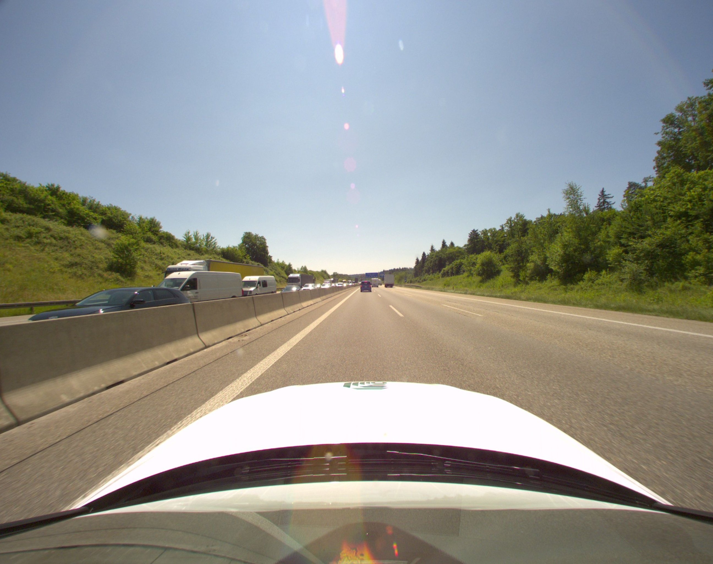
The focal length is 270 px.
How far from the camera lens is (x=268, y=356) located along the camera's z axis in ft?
18.5

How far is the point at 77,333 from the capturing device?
3.92 metres

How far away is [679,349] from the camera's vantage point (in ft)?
18.6

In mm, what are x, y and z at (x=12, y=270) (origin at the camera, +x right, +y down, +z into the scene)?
(-28572, -834, 21846)

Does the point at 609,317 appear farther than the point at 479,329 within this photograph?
Yes

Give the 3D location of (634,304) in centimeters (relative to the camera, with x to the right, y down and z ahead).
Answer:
(1283, 113, 1254)

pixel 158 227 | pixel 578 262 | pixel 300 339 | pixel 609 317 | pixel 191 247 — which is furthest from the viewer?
pixel 191 247

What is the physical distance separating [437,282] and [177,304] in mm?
61174

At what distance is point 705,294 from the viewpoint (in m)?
12.7

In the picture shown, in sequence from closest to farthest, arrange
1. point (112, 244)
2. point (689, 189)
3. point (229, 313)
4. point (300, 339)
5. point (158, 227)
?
point (300, 339), point (229, 313), point (689, 189), point (112, 244), point (158, 227)

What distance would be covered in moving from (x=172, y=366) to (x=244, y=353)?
1.31 meters

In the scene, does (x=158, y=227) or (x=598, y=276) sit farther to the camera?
(x=158, y=227)

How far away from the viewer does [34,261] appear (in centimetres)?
2463

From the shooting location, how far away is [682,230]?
1526cm

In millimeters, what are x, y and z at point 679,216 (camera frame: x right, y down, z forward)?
(19473, -3840, 16324)

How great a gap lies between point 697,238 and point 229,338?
23.6m

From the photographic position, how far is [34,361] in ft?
11.0

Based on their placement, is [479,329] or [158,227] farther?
[158,227]

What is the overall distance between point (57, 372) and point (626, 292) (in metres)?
23.8

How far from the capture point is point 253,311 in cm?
994

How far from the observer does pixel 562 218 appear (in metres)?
23.3

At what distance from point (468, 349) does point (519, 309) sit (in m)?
9.72

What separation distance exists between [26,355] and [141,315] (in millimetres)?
1780
